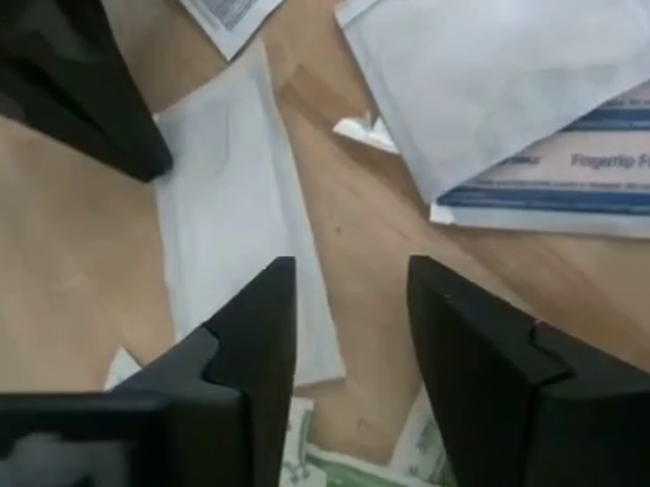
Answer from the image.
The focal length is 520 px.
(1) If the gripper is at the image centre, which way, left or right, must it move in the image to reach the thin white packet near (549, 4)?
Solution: right
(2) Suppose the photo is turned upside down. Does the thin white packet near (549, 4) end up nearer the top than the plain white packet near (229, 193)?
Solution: no
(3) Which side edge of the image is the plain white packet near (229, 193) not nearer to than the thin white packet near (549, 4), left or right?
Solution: right
